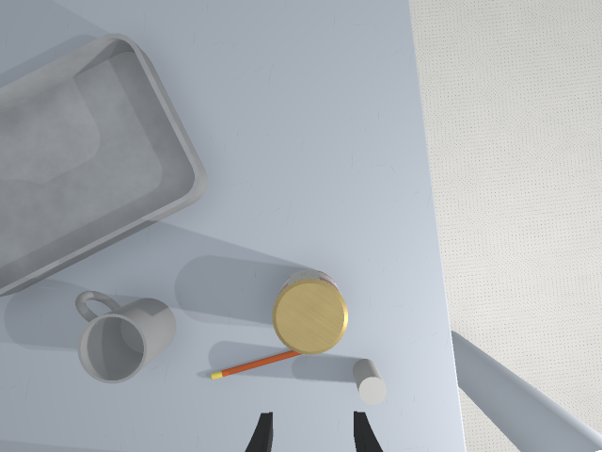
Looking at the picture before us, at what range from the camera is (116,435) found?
22.46 inches

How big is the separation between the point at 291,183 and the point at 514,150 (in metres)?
0.823

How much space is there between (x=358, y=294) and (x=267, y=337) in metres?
0.121

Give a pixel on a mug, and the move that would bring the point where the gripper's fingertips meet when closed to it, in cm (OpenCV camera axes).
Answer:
(118,339), offset (-21.8, 6.0, 38.2)

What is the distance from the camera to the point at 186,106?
570 mm

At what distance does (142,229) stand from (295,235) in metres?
0.184

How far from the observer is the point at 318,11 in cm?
56.8

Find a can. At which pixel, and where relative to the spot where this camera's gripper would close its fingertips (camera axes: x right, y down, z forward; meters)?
(309, 313), offset (0.004, 0.012, 0.284)

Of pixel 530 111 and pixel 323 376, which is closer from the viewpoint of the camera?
pixel 323 376

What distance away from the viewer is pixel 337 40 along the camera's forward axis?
1.863ft

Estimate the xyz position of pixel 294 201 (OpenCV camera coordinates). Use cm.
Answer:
(-0.7, -2.9, 56.8)

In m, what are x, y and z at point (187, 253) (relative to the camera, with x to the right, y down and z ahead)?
(-0.136, 0.033, 0.570)

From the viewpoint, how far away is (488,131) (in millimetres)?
1175

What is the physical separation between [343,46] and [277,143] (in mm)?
141

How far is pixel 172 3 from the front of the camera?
22.47 inches

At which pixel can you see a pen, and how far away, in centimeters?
[254, 364], 56.1 centimeters

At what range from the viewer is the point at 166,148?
56.7 cm

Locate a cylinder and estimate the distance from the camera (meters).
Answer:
(369, 381), 0.498 meters

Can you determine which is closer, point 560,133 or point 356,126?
point 356,126

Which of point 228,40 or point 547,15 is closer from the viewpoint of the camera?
point 228,40

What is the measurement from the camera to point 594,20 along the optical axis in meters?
1.172

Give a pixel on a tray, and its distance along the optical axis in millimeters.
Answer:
(87, 159), 569 millimeters
